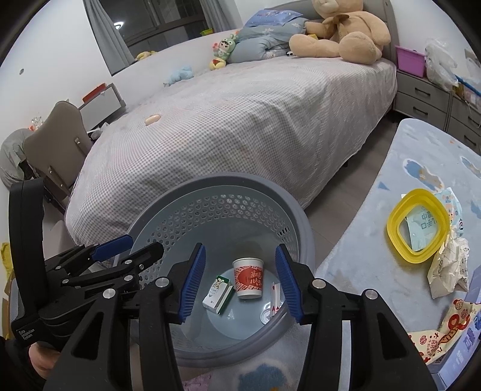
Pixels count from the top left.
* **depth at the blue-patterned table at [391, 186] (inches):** 8
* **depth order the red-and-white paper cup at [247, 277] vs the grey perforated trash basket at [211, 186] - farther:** red-and-white paper cup
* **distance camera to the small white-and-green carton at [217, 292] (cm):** 38
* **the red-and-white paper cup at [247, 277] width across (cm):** 6
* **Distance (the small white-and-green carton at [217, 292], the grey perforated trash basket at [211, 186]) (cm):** 24
